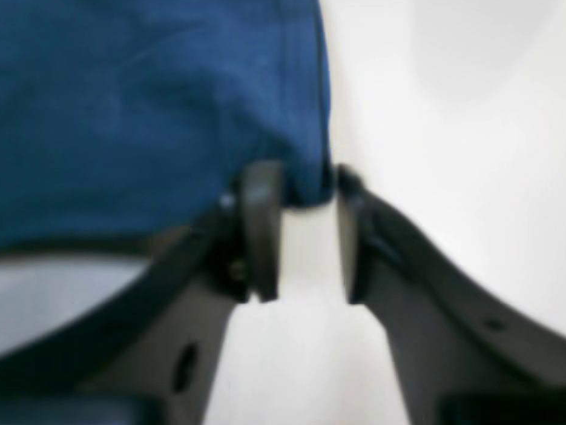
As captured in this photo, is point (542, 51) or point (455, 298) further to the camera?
point (542, 51)

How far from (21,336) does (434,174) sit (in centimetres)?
23.7

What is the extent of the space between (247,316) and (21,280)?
106 millimetres

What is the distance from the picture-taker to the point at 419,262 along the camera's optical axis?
70 millimetres

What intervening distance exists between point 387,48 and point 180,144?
15.1 cm

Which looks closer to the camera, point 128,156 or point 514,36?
point 128,156

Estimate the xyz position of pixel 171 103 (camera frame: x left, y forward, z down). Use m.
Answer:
(0.053, 0.163, -0.052)

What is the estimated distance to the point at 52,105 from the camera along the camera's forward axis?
0.159 m

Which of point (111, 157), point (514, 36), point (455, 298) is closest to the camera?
point (455, 298)

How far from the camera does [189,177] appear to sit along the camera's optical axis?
16.0cm

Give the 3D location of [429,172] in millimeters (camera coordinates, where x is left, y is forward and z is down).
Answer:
(-94, 207, -26)

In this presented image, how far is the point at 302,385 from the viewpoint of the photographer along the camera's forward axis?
175mm

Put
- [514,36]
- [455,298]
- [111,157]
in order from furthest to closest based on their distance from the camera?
1. [514,36]
2. [111,157]
3. [455,298]

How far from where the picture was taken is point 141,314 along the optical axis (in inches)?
2.38

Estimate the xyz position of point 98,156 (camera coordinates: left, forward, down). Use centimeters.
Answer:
(8.4, 15.8, -2.6)

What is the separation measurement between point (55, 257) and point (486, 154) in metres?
0.257

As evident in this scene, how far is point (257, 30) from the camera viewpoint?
17.9 centimetres

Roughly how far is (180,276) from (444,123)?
20.6 cm

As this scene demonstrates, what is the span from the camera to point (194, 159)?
0.161m

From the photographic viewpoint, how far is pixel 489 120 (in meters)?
0.220

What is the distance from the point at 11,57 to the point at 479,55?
0.276m

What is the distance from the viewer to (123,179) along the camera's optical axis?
157 mm

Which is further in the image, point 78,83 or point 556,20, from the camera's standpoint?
point 556,20
